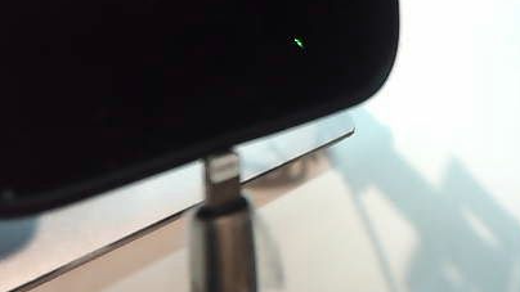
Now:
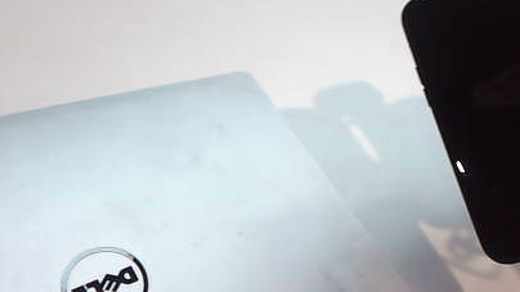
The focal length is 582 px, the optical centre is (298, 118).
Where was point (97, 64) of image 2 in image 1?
out of view
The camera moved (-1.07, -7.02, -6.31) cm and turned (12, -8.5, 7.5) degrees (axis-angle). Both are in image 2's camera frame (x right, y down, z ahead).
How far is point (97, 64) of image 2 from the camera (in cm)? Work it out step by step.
Same point in image 1: out of view, so can't triangulate
Depth by eye ≈ 40.3 cm
